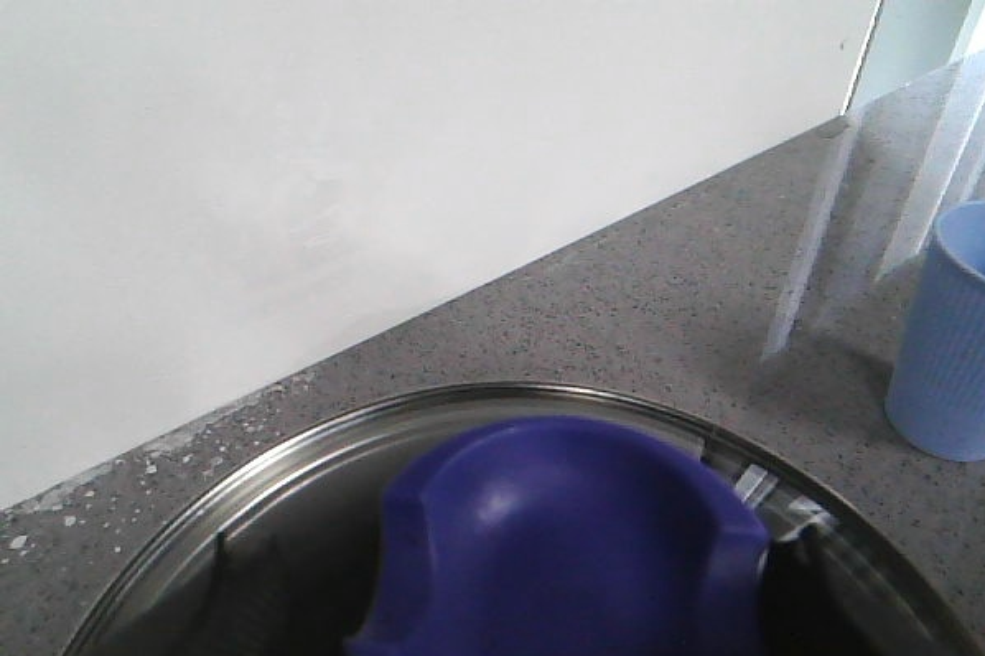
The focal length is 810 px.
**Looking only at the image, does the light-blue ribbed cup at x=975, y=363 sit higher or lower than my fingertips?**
The light-blue ribbed cup at x=975, y=363 is higher in the image.

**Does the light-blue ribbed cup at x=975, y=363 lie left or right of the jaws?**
Right, no doubt.

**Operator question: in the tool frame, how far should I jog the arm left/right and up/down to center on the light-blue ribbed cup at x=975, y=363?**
You'd move 19.9 cm right and 5.4 cm down.

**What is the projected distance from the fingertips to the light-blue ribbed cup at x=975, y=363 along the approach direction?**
It's 23.5 cm.

